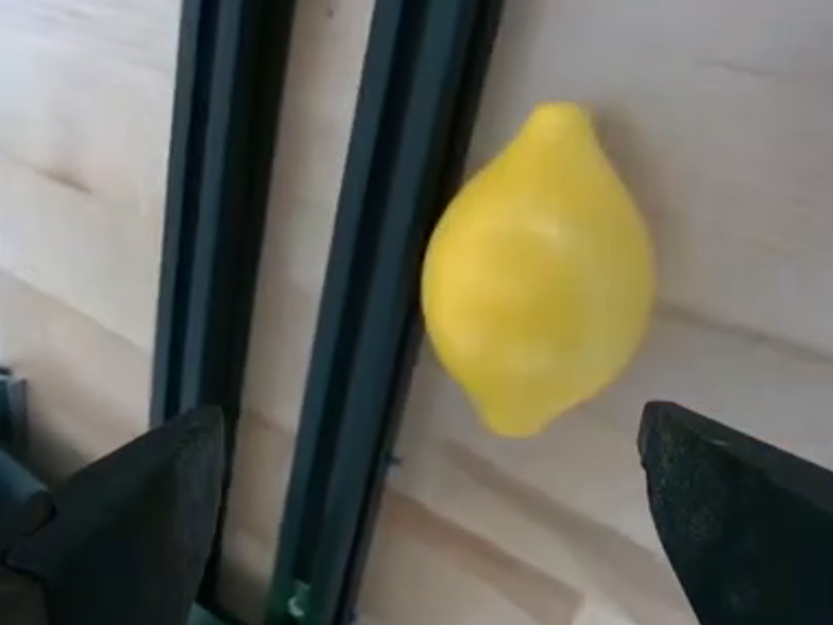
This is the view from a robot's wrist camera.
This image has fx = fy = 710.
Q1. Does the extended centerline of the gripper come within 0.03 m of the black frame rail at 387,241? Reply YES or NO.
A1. YES.

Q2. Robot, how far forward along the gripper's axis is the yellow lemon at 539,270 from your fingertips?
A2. 0.029 m along the approach axis.

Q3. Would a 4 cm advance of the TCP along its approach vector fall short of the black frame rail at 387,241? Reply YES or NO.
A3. YES.

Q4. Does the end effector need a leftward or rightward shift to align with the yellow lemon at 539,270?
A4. Hmm, right.

